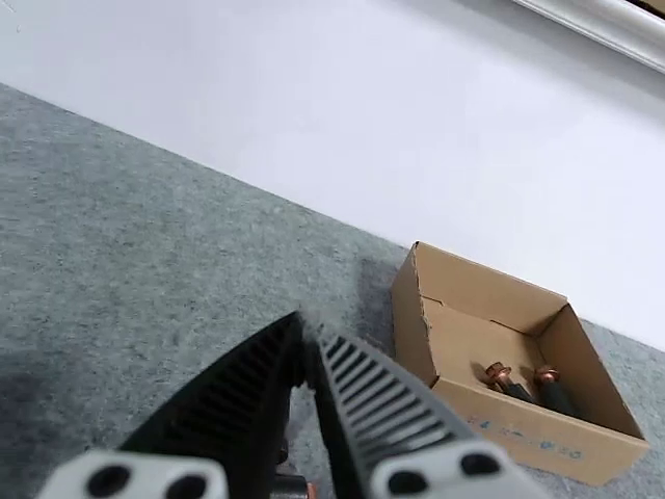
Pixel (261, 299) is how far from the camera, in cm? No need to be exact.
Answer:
About 34 cm
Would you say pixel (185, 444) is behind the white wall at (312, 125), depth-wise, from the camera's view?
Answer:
No
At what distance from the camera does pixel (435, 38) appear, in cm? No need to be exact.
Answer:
About 40 cm
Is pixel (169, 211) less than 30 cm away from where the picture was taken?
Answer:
No
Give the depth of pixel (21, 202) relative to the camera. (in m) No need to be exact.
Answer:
About 0.33 m
